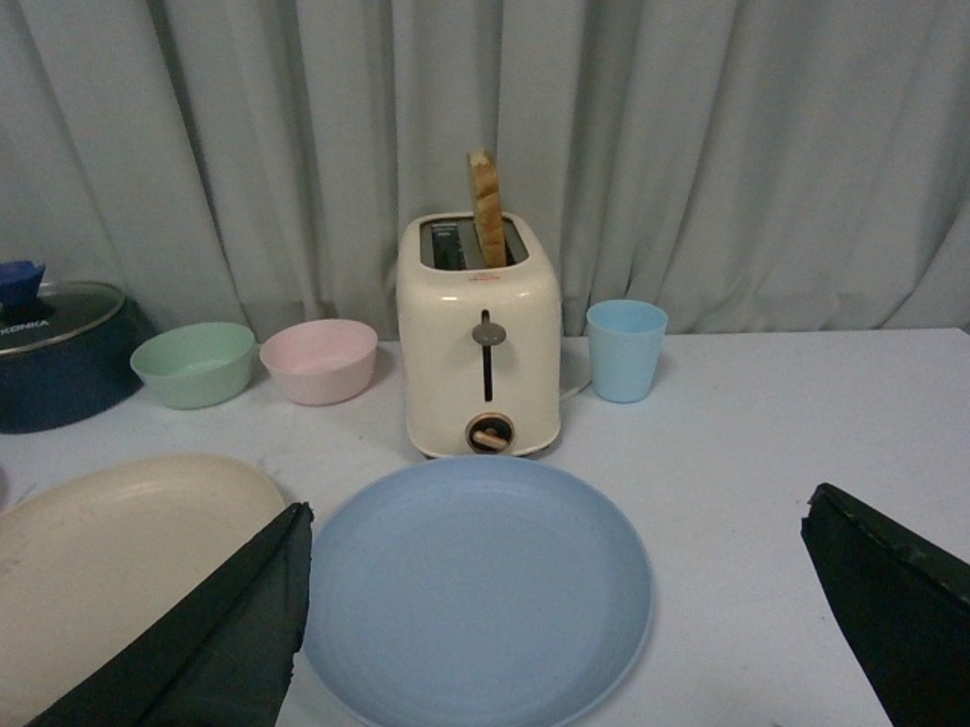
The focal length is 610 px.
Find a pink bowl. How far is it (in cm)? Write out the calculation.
Pixel: (335, 347)
Opposite edges: (262, 362), (373, 362)
Size in the image = 373 − 262 = 111 px
Actual size ≈ 11.0 cm
Depth = focal length × actual size ÷ size in the image = 610 × 11.0 ÷ 111 = 60.5 cm
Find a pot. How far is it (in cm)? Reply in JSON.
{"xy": [68, 340], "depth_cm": 55.5}
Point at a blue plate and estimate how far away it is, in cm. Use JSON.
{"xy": [482, 583], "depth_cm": 40.3}
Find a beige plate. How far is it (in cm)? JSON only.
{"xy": [109, 549], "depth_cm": 43.9}
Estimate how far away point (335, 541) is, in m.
0.423
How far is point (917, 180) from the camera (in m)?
0.607
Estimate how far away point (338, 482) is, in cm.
50.5
